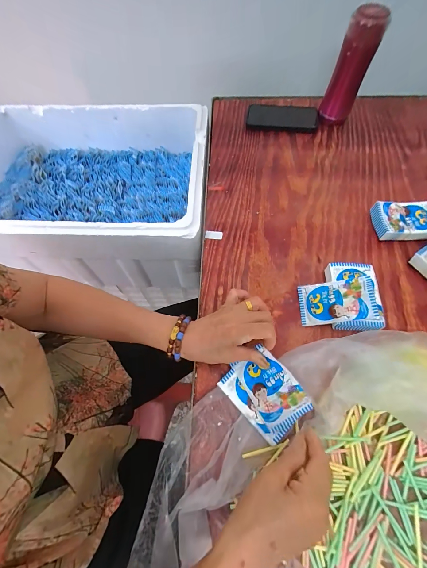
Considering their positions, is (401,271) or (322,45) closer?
(401,271)

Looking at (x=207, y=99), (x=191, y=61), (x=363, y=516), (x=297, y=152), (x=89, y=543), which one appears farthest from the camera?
(x=207, y=99)

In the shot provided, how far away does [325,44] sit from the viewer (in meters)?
0.58

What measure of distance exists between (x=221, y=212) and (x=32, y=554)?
21.68 inches

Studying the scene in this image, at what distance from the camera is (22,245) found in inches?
19.39

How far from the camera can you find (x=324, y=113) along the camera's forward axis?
0.58 metres

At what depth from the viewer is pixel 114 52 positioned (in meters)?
0.41

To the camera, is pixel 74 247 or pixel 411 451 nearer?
pixel 411 451

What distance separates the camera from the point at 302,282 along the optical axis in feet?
1.40

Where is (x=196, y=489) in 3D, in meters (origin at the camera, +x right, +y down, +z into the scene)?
(-0.020, 0.241, 0.290)

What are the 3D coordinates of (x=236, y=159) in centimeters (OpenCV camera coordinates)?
(5.2, -28.5, 56.7)

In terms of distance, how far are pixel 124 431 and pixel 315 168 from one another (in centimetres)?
62.6

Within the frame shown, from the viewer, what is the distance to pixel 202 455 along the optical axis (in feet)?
1.06

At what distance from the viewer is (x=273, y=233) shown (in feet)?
1.55

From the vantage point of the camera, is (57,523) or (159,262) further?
(159,262)

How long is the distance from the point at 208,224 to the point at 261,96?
0.44m

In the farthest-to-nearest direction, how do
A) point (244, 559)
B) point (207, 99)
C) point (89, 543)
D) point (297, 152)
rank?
point (207, 99) > point (297, 152) > point (89, 543) > point (244, 559)

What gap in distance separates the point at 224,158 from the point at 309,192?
207mm

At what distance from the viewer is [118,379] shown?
438 millimetres

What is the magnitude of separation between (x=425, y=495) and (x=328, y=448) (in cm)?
11.9

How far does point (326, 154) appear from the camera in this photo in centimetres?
55.7

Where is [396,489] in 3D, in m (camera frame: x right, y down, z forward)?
(0.221, 0.249, 0.302)

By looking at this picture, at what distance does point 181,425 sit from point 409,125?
797mm
